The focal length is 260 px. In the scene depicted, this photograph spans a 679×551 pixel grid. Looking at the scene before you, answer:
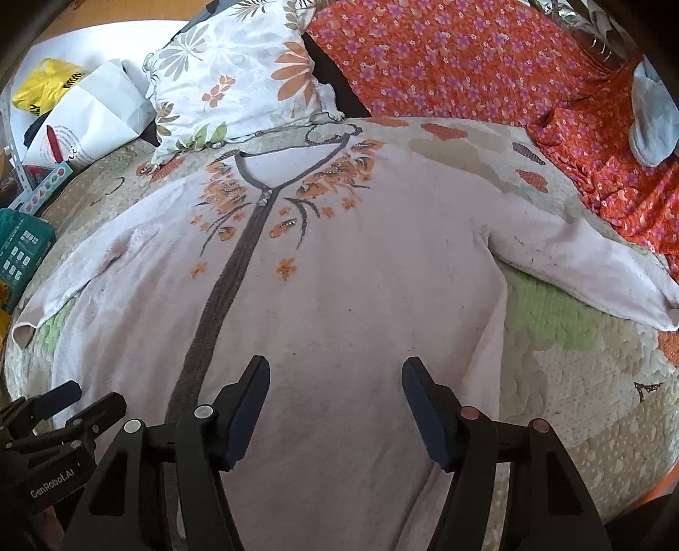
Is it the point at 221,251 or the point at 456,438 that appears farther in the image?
the point at 221,251

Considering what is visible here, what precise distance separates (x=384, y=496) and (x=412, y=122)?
1.774 ft

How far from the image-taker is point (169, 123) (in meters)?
0.402

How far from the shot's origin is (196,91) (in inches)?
14.60

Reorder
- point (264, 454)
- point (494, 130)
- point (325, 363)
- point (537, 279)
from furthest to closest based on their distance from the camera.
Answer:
1. point (494, 130)
2. point (537, 279)
3. point (325, 363)
4. point (264, 454)

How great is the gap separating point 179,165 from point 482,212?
515mm

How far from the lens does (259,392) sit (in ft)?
0.317

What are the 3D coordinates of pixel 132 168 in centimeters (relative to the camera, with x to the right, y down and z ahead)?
(-52.6, -32.0, 46.6)

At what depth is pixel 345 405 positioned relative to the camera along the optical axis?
0.125 m

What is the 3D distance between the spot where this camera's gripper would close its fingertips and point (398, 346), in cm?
3.8

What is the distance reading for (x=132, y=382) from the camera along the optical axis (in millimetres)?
138

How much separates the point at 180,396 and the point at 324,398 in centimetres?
9.0

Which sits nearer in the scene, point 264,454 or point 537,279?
point 264,454

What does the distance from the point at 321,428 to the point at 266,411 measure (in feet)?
0.102

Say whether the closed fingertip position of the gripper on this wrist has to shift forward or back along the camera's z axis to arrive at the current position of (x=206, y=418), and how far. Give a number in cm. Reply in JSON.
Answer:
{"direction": "back", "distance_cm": 6.2}

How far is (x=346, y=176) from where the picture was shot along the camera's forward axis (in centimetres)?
26.9

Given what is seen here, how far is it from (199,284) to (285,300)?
79 millimetres

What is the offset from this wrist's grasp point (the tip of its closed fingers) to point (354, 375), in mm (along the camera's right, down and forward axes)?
(9, 8, 6)

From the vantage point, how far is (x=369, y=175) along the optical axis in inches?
10.57

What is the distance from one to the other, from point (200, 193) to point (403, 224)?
0.891ft

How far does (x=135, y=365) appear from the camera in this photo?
0.147 meters

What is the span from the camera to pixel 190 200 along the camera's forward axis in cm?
29.9

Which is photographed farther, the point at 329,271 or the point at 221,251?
the point at 221,251

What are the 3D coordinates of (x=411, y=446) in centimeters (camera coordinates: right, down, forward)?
(3.7, 7.6, 10.8)

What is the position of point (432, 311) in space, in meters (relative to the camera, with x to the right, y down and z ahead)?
(0.062, 0.013, 0.159)

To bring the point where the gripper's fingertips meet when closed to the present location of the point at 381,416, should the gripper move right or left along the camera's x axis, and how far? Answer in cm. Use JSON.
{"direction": "right", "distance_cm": 2.2}

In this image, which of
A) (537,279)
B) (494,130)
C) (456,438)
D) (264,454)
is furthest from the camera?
(494,130)
